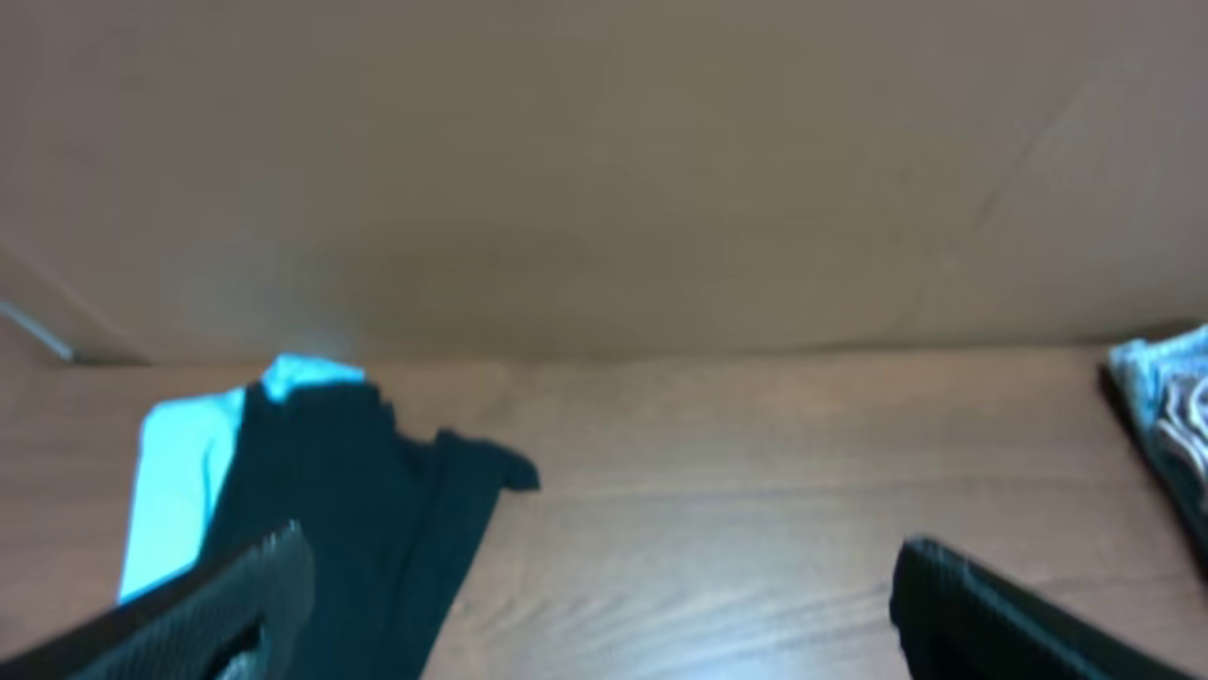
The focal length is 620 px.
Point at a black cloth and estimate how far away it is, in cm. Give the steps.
Location: (387, 497)
Endpoints: (225, 482), (456, 590)
Span in pixels = √((456 - 225)² + (590 - 482)²) = 255 px
True span ≈ 23.4 cm
Depth = focal length · true span / span in pixels = 620 · 23.4 / 255 = 56.9 cm
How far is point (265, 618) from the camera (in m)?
0.082
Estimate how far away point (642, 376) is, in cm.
66.6
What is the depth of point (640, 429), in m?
0.626
